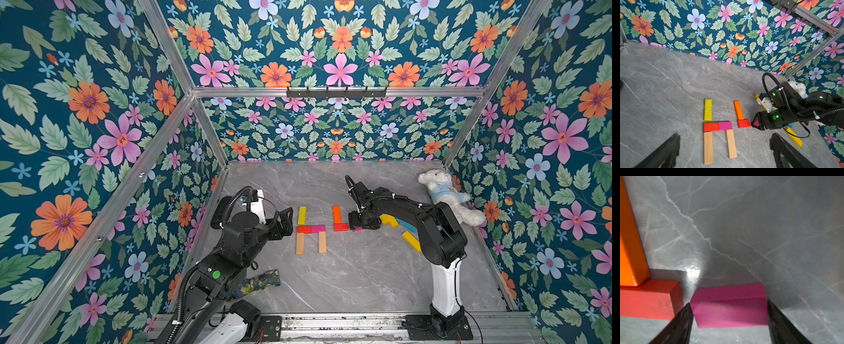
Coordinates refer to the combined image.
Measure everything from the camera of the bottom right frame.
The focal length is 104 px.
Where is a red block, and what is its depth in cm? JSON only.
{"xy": [641, 301], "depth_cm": 8.8}
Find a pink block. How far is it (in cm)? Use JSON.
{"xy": [728, 309], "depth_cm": 8.3}
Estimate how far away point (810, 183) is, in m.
0.06
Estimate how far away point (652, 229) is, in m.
0.08
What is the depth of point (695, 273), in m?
0.09
